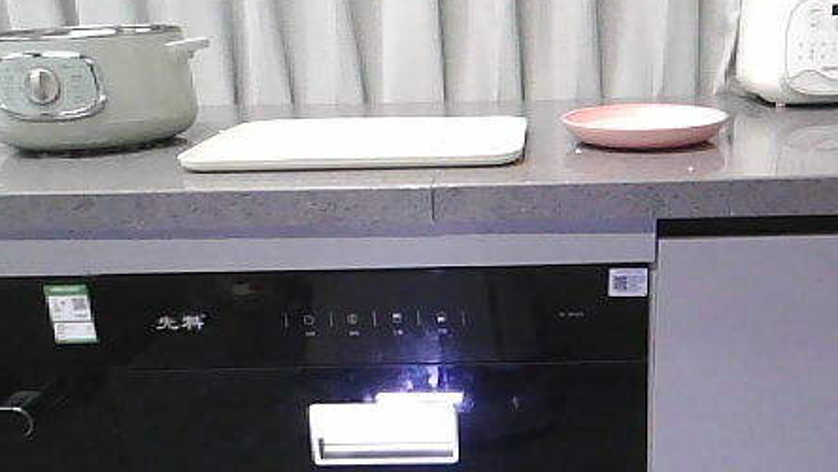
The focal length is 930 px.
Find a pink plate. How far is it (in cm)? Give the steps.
Location: (676, 131)
Edges: (565, 126), (720, 126)
Size in pixels = 720 - 565 = 155 px
True size ~ 17.5 cm
Distance from the camera = focal length * true size / size in pixels = 930 * 17.5 / 155 = 105.0 cm
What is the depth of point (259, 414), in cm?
103.7
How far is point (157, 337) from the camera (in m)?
1.004
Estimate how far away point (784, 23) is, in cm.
127.4
